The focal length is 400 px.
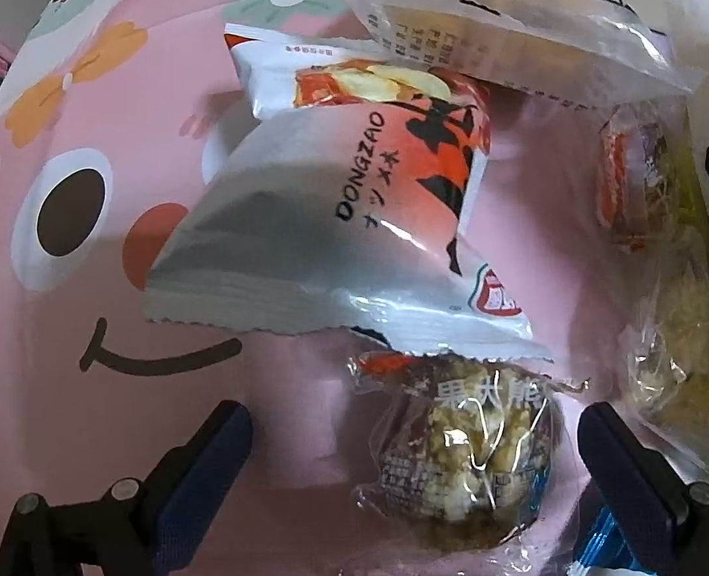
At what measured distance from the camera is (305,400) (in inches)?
4.65

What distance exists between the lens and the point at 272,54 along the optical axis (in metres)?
0.10

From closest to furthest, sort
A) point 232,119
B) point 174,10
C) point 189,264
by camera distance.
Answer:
point 189,264, point 232,119, point 174,10

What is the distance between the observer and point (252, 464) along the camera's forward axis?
0.11 m

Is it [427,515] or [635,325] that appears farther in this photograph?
[635,325]

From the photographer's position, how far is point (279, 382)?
0.394 ft

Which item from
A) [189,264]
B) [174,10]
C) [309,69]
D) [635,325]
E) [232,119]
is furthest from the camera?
[174,10]

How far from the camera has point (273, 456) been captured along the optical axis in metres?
0.11

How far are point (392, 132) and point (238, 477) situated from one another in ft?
0.35

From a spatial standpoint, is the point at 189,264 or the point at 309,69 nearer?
the point at 189,264

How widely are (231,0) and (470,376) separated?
0.721 ft

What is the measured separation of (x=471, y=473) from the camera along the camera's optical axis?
9.0 cm

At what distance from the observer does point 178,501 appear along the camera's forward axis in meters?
0.07

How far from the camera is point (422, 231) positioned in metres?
0.08

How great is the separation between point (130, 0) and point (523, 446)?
0.32 m

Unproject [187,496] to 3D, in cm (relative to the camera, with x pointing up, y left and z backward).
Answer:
(-4.5, 3.8, -7.4)

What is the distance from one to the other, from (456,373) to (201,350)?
0.08 meters

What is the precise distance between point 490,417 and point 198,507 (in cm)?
7.4

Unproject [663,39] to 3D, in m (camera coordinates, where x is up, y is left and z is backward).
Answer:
(0.158, -0.184, -0.159)

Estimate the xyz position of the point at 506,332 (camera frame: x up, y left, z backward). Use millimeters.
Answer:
(-10, -35, -88)

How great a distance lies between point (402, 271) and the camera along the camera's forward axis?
7.7 centimetres

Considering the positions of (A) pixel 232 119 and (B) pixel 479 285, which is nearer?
(B) pixel 479 285

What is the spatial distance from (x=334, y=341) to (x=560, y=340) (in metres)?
0.07
